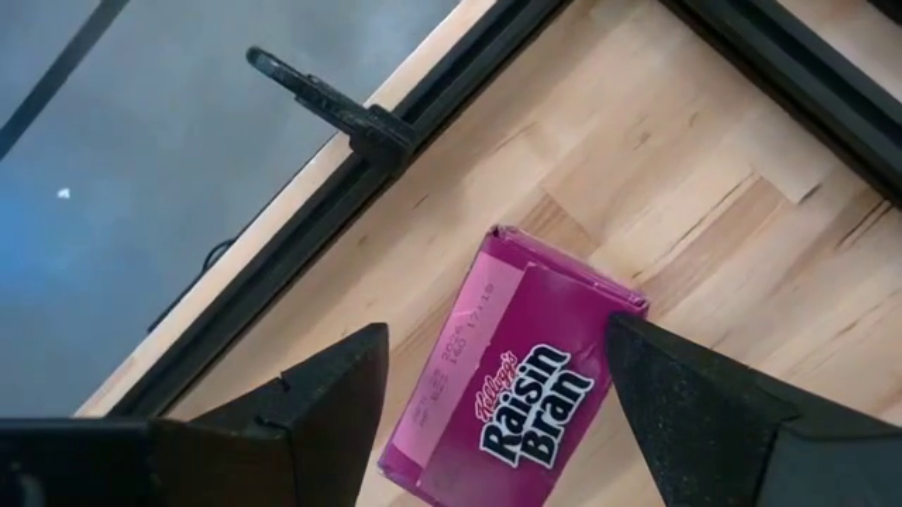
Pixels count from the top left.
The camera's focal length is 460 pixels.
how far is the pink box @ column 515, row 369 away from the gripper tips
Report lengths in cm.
1.4
